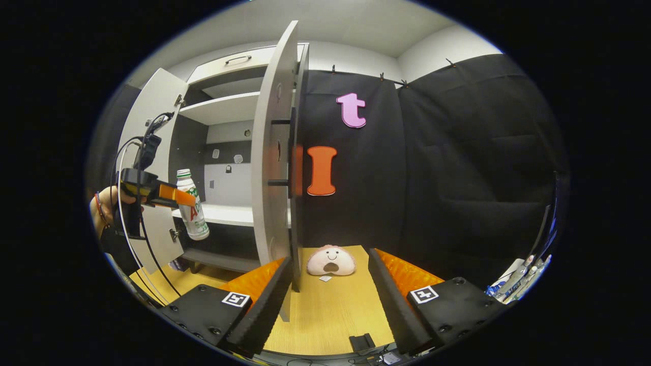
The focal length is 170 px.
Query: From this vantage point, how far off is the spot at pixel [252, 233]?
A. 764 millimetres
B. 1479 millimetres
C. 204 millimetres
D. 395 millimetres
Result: A
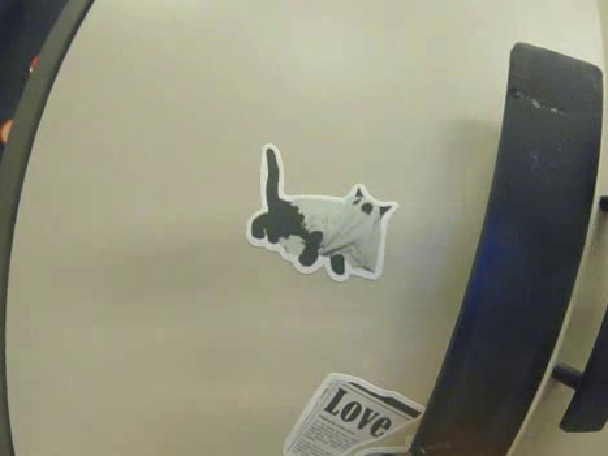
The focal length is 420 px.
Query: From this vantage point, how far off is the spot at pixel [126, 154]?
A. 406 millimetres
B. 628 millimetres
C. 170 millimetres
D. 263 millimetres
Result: C
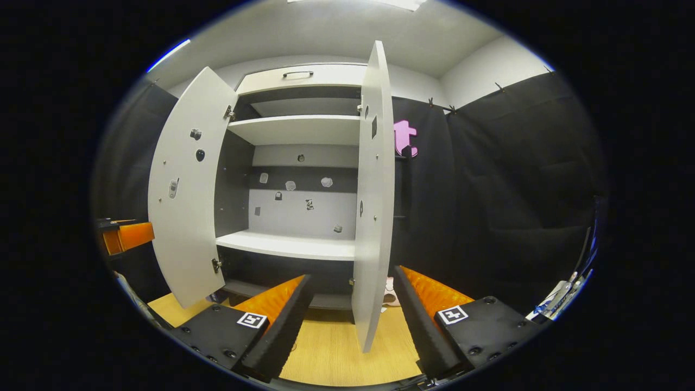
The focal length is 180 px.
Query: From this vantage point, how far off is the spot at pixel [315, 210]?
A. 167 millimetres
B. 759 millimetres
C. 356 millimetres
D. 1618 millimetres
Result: B
